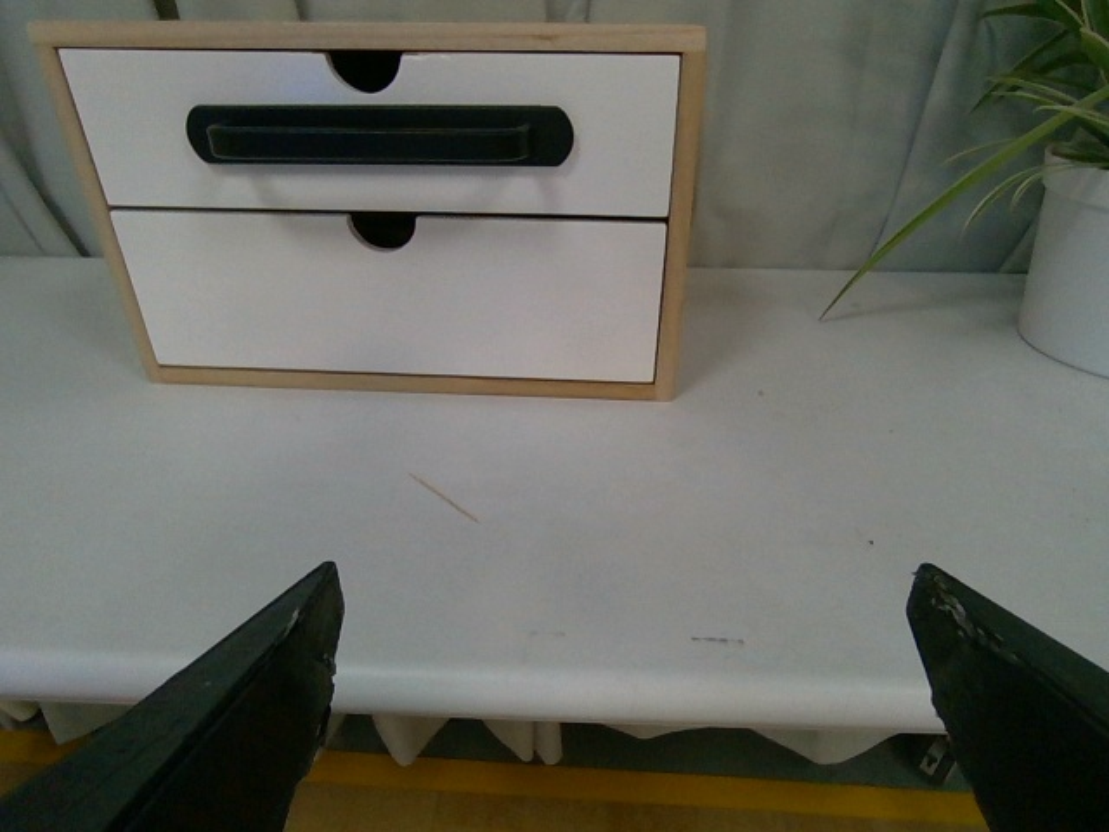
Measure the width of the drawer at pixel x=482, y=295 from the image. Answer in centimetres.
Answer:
About 9.6 centimetres across.
